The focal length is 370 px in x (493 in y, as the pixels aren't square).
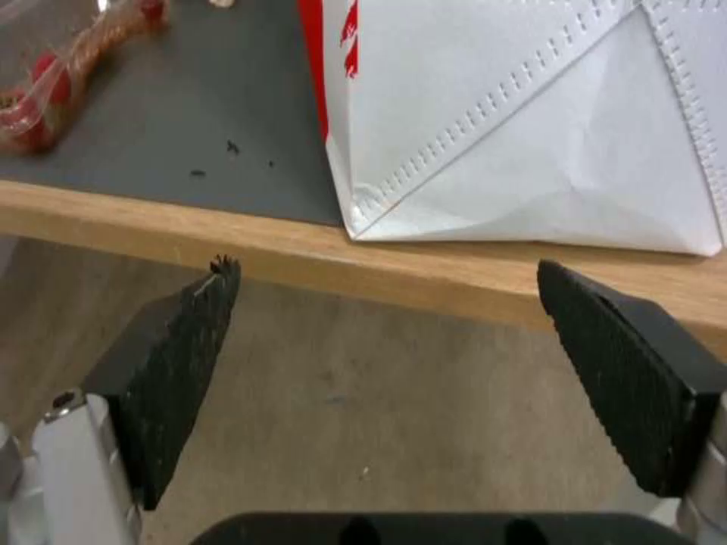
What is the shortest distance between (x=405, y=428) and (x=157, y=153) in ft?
2.59

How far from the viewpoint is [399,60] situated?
6.05 inches

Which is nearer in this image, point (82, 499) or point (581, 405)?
point (82, 499)

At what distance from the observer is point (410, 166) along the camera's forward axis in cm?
17.7

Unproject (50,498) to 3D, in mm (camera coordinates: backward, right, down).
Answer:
(-61, -52, 27)

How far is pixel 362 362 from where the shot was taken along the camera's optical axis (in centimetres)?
101.2

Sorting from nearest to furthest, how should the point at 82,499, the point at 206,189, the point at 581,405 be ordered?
the point at 82,499, the point at 206,189, the point at 581,405

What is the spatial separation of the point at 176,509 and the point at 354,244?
33.83 inches

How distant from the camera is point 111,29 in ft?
1.00

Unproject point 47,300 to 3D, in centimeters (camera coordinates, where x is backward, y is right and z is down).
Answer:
(-111.8, -97.2, 5.7)

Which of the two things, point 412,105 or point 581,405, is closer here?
point 412,105

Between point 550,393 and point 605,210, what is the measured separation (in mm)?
909

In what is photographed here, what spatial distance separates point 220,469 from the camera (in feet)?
2.87

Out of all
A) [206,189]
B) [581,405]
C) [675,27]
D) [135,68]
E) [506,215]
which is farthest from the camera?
[581,405]

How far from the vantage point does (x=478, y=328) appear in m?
1.07

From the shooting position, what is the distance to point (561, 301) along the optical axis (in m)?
0.11

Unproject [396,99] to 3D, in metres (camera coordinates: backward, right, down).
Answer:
(-0.163, 0.013, -0.058)

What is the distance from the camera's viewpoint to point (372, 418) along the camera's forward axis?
0.93 meters

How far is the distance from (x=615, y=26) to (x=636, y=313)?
0.299 feet

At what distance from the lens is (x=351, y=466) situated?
877 mm

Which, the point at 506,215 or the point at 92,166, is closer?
the point at 506,215

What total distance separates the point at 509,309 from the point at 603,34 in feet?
0.33

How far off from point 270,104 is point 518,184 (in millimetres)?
201
